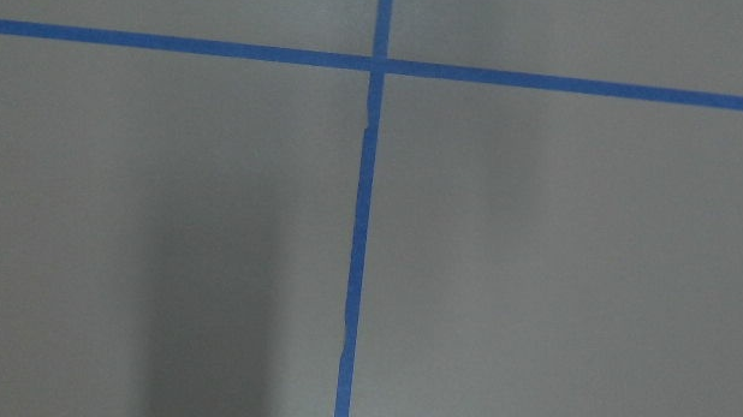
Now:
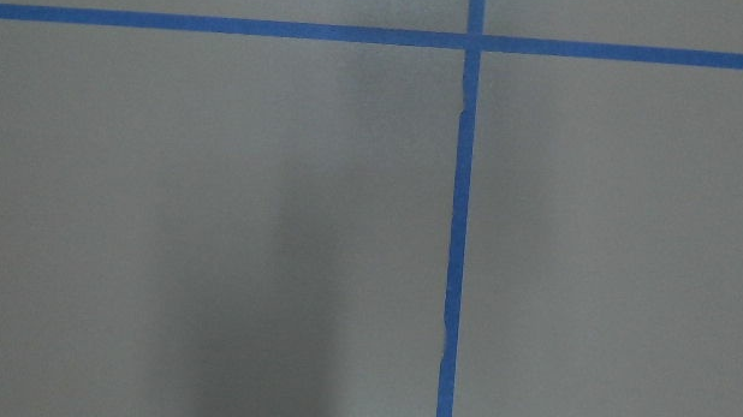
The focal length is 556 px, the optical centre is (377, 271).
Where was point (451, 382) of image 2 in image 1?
[349, 374]
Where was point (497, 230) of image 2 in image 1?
[394, 237]
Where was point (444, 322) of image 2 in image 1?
[344, 320]
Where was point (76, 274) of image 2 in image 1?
[4, 268]
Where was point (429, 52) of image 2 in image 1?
[337, 72]
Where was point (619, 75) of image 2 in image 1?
[509, 99]
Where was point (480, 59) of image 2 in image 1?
[383, 81]
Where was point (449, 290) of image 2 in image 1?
[349, 291]
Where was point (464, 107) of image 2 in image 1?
[368, 124]
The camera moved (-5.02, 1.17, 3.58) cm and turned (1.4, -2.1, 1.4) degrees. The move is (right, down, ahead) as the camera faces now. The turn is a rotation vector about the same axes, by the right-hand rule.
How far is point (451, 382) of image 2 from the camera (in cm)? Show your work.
Same point in image 1: (349, 374)
Lens distortion: small
Without the rotation = (349, 374) rotated by (-1.4, 2.1, -1.4) degrees = (372, 388)
Shift in x = 372 - 451 = -79 px
Pixels from centre = 372 - 377 = -5 px
Depth = (focal length × move right - pixels from centre × move ahead) / shift = (556 × (-5.02) - (-5) × 3.58) / (-79) = (-2791.12 - (-17.9)) / (-79) = -2773.22 / (-79) = 35.1 cm
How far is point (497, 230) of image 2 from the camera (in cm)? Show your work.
Same point in image 1: (394, 237)
Lens distortion: small
Without the rotation = (394, 237) rotated by (-1.4, 2.1, -1.4) degrees = (414, 250)
Shift in x = 414 - 497 = -83 px
Pixels from centre = 414 - 377 = 37 px
Depth = (focal length × move right - pixels from centre × move ahead) / shift = (556 × (-5.02) - 37 × 3.58) / (-83) = (-2791.12 - 132.46) / (-83) = -2923.58 / (-83) = 35.2 cm
